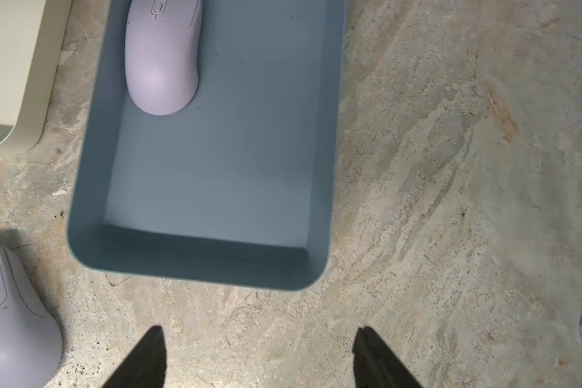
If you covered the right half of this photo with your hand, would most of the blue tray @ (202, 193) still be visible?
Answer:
yes
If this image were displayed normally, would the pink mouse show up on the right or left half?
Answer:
left
